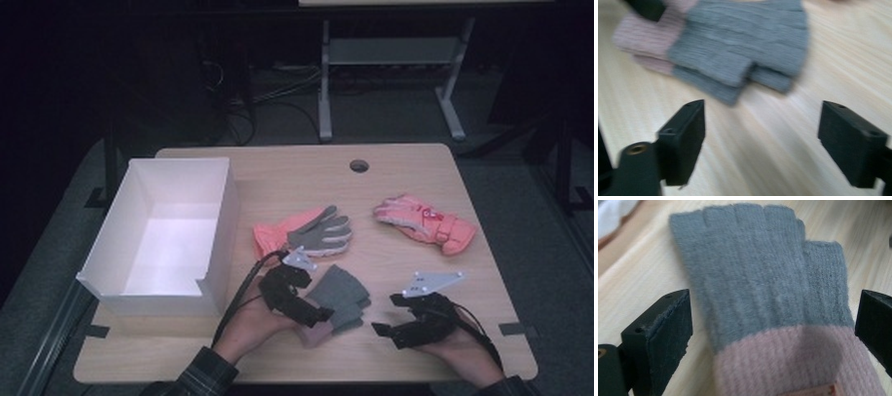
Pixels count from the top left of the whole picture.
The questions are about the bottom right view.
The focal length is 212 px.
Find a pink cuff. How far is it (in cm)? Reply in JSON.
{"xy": [761, 358], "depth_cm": 10.8}
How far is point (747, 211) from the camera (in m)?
0.156
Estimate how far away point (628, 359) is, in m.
0.062
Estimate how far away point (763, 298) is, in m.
0.126
